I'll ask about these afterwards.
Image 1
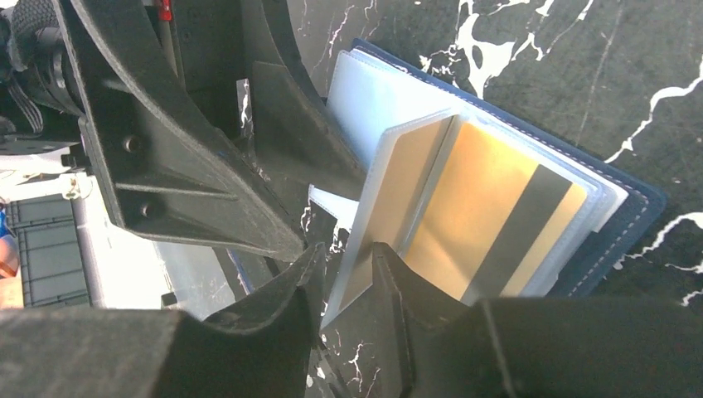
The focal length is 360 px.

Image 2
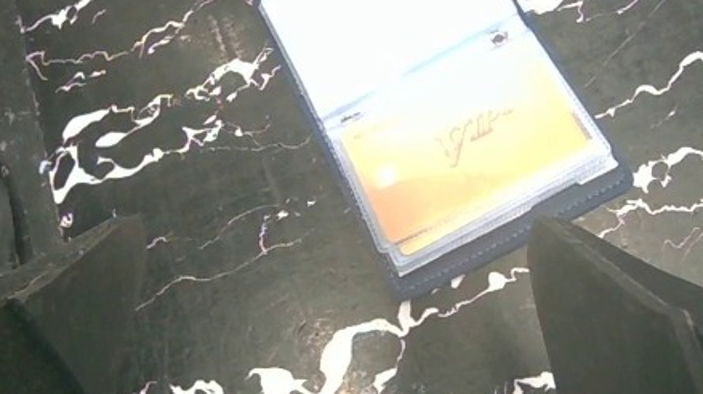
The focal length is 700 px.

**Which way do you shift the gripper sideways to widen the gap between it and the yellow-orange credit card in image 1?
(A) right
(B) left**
(B)

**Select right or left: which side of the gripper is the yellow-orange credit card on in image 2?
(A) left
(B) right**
(B)

